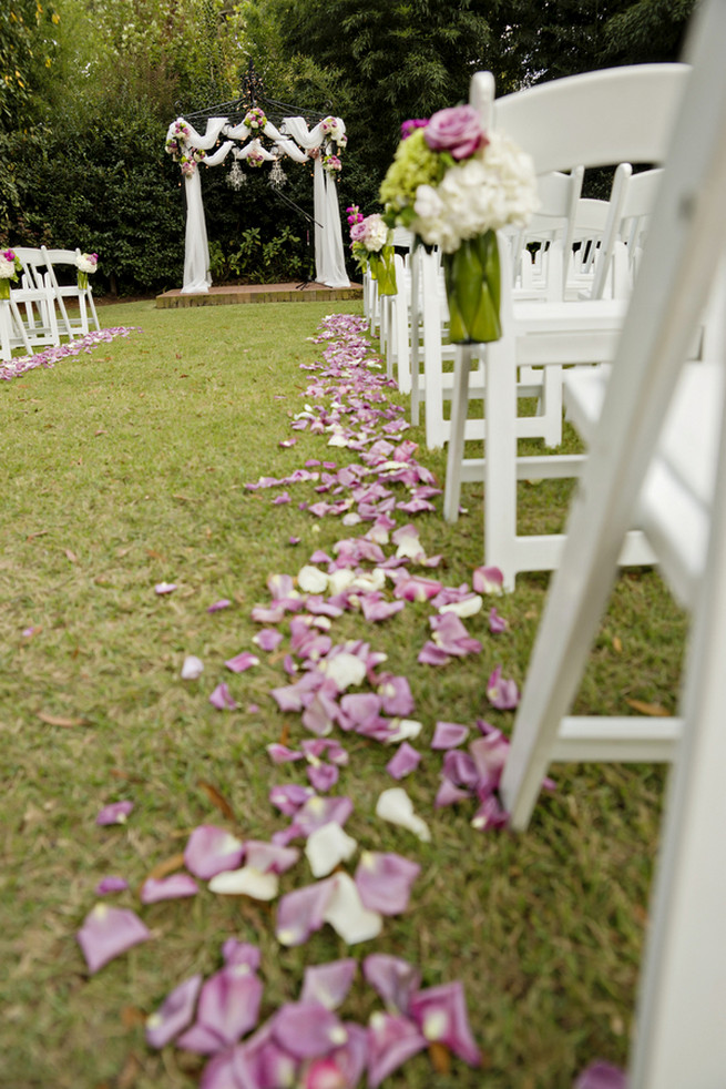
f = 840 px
> Tell me the width of the flower bouquet in vase at (460, 207) in the real world. Reply in plain English.
Just about 23 cm.
> wondering how long the flower bouquet in vase at (460, 207) is
Reply in plain English.
Probably 35 cm.
> Taking depth into account, what's the distance between the chair backrest at (596, 115) and the chair leg at (457, 433)? Reply in plain English.
Estimated: 57 cm.
> Of the chair leg at (457, 433) and the chair backrest at (596, 115), which one is farther from the camera? Reply in plain English.
Looks like the chair leg.
> How far into the scene is the flower bouquet in vase at (460, 207), counting from the camera? Reply in plain English.
About 125 cm.
